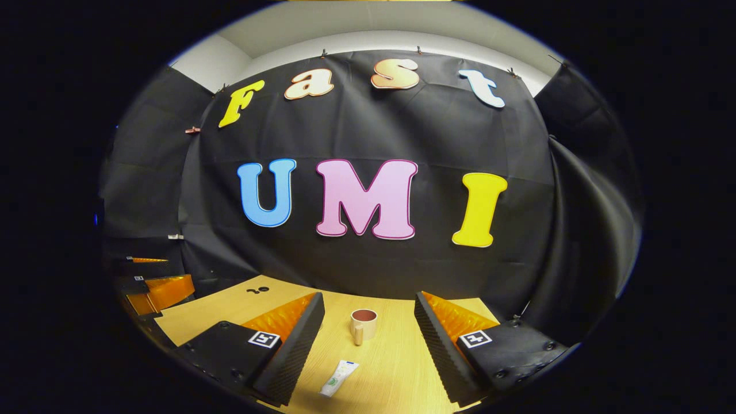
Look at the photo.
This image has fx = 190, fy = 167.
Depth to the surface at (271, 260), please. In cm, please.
77.0 cm
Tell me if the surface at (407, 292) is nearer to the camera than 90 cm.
yep
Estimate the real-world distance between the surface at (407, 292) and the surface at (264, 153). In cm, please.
89.8 cm
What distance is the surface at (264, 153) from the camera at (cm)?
65.3 cm
